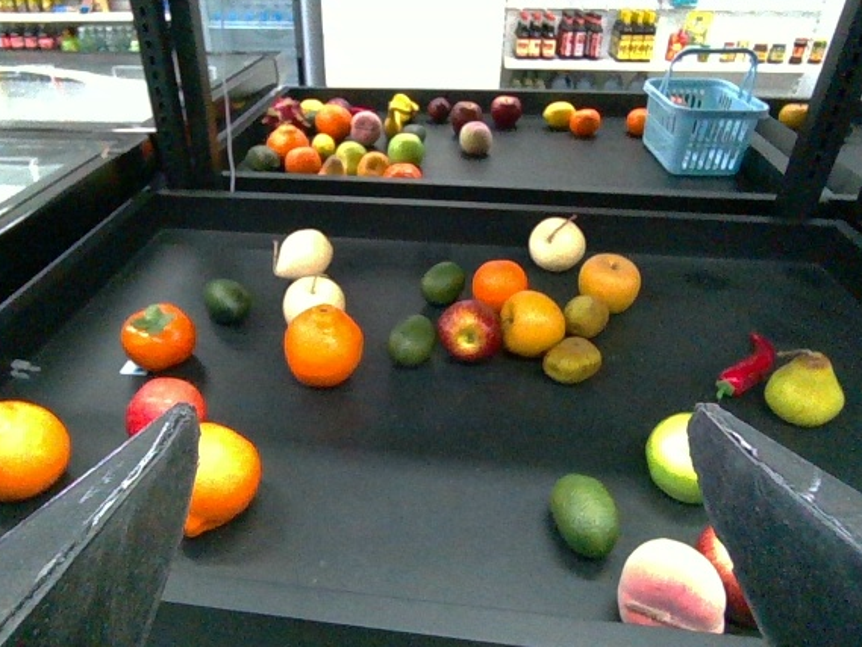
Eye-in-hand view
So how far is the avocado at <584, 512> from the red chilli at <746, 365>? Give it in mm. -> 344 millimetres
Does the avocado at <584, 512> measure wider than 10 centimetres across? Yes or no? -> No
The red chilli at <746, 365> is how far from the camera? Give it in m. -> 0.720 metres
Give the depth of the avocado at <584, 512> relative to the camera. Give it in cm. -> 52.0 centimetres
